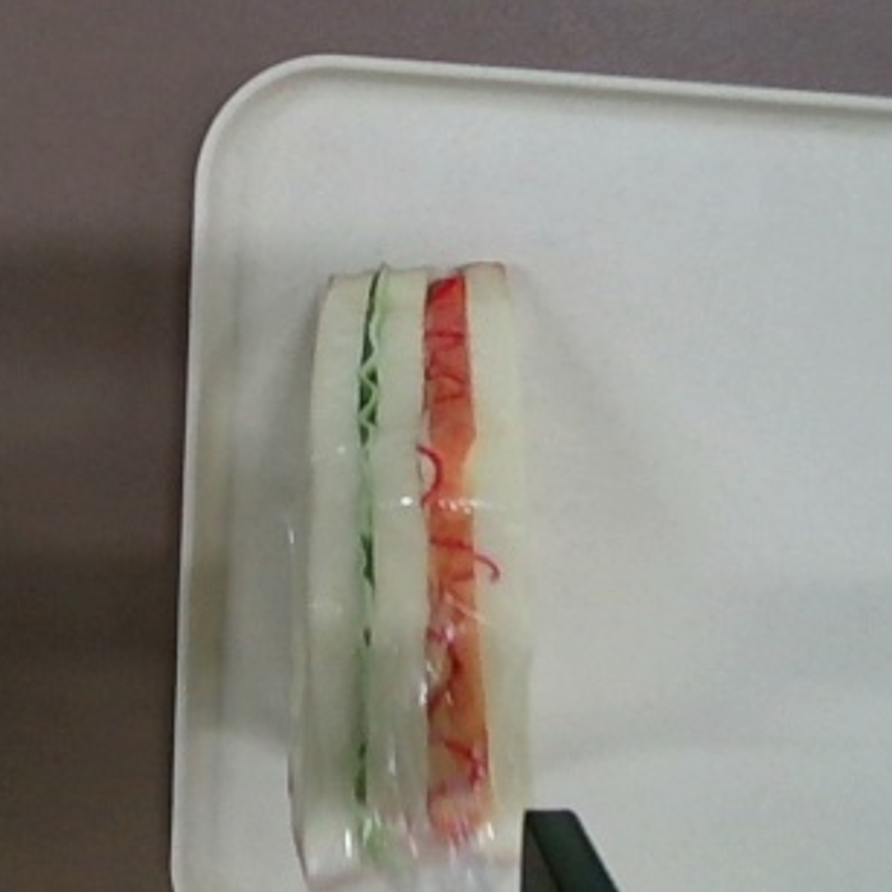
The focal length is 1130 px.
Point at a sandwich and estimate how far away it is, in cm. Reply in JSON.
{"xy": [411, 588], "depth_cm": 24.7}
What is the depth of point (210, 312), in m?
0.31
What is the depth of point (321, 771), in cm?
23.3
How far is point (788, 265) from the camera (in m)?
0.30
